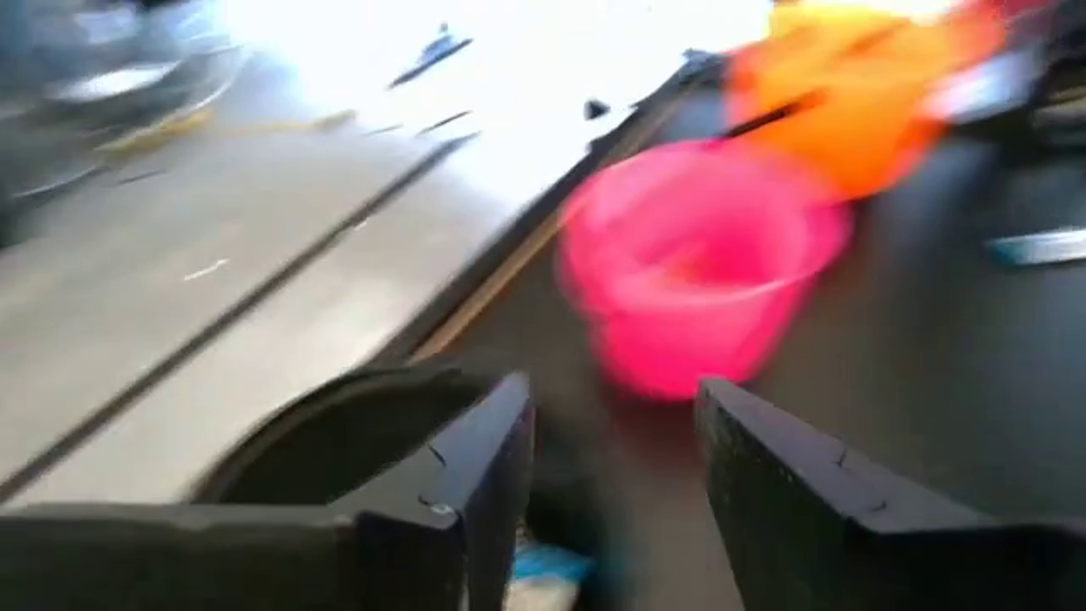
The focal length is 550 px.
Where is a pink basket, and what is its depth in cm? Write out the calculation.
Pixel: (703, 236)
Edges: (606, 367), (756, 149)
Apparent size = √((756 - 606)² + (367 - 149)²) = 265 px
Actual size ≈ 18.1 cm
Distance from the camera = focal length × actual size / apparent size = 550 × 18.1 / 265 = 37.6 cm
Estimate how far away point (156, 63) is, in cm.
295.2
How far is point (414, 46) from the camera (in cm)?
299.5
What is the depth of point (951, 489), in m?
0.319
